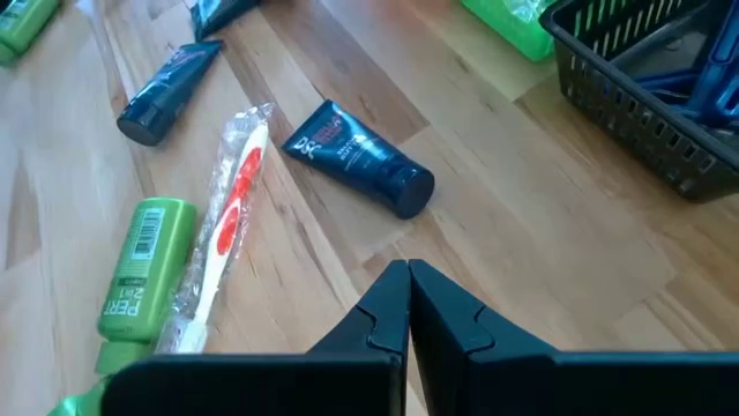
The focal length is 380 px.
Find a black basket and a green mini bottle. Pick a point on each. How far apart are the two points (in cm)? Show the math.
Black basket: at (598, 29), depth ≈ 18.4 cm
Green mini bottle: at (155, 252), depth ≈ 20.8 cm
Difference in the image plane ≈ 25.9 cm
Depth difference = 20.8 - 18.4 = 2.4 cm
Total distance = √(difference in the image plane² + depth difference²) = √(25.9² + 2.4²) = 26.0 cm
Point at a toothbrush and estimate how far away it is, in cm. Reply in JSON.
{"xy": [193, 339], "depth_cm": 19.6}
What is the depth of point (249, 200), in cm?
23.2
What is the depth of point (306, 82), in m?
0.263
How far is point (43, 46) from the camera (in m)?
0.375
